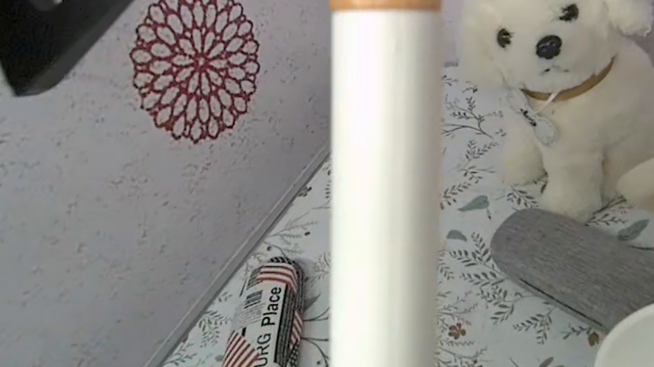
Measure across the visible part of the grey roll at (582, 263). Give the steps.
Actual span ≈ 6.5 cm
Endpoints: (564, 307), (598, 228)
Span in the image = √((598 - 564)² + (307 - 228)²) = 86 px
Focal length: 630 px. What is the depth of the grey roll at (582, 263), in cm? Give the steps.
Depth = focal length × actual span / span in the image = 630 × 6.5 / 86 = 47.6 cm
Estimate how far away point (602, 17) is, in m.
0.485
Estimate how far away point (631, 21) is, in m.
0.487
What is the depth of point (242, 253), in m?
0.770
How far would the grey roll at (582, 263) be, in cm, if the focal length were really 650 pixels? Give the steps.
Depth = focal length × actual span / span in the image = 650 × 6.5 / 86 = 49.1 cm
